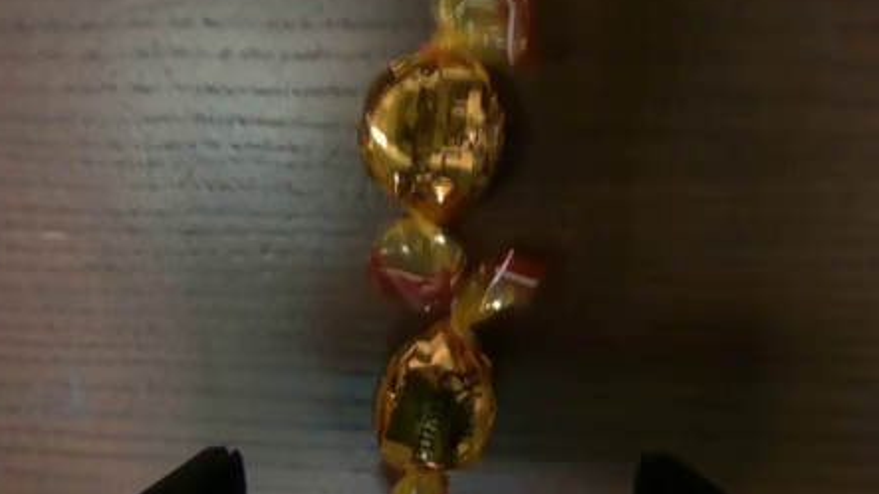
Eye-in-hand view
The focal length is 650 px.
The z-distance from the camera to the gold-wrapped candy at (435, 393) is 11 centimetres.
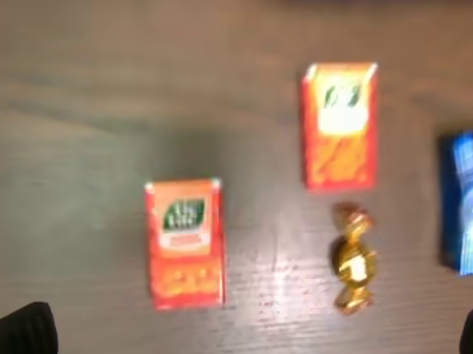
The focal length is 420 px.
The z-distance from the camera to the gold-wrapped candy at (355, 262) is 23 centimetres.
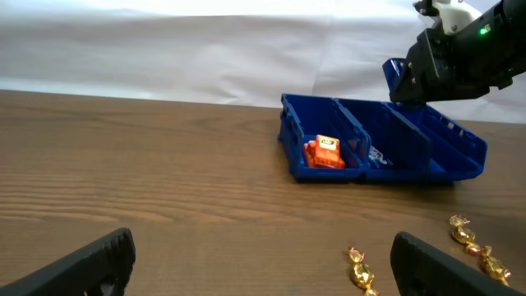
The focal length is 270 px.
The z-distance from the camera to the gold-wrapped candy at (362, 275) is 27 centimetres.
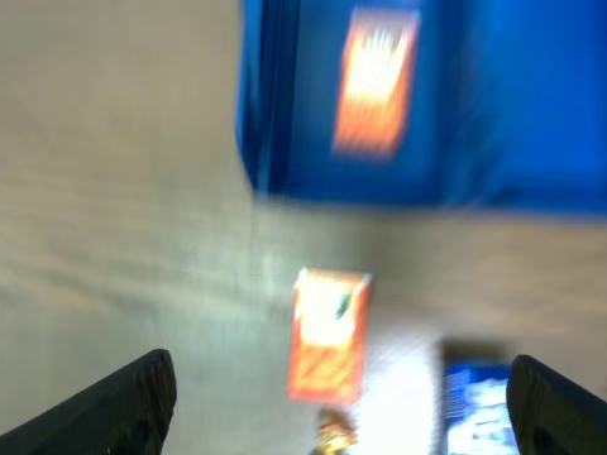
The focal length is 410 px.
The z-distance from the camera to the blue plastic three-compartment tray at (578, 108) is 24 centimetres.
